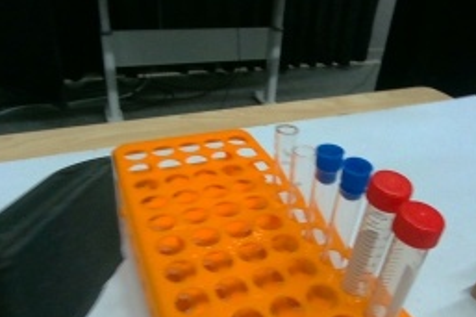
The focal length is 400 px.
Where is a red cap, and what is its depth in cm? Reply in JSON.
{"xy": [419, 221], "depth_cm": 17.1}
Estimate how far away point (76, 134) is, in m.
0.471
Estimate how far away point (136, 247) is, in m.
0.254
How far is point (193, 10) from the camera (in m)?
1.939
